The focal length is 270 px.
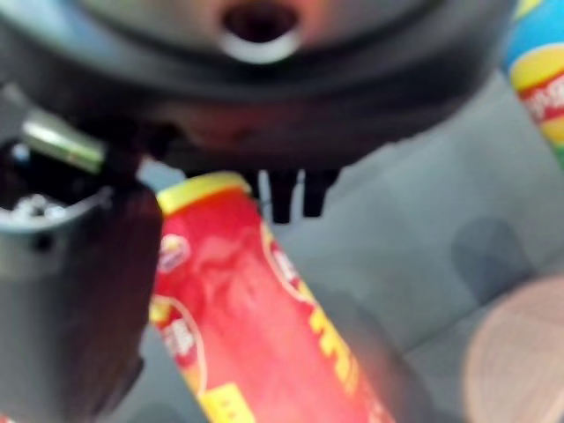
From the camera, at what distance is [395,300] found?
0.286 metres

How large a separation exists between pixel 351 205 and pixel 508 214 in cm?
16.6

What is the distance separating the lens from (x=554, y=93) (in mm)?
137

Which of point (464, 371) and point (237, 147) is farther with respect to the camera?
point (464, 371)

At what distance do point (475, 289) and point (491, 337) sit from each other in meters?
0.062

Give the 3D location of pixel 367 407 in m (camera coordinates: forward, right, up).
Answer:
(0.118, 0.038, -0.083)

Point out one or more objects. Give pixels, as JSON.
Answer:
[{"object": "red can", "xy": [256, 308]}]

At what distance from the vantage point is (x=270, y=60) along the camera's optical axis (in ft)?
0.141

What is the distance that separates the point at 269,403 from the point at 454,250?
0.261 meters

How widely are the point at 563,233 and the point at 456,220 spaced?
11.1cm

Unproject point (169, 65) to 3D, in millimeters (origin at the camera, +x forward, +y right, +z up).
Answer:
(43, -18, 25)

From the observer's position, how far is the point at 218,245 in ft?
0.399

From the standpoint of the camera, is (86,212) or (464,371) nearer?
(86,212)

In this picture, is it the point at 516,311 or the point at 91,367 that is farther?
the point at 516,311

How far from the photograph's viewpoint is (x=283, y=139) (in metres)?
0.061

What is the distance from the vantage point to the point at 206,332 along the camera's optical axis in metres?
0.118

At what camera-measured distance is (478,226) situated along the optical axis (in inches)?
11.25

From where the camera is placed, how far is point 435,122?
59mm
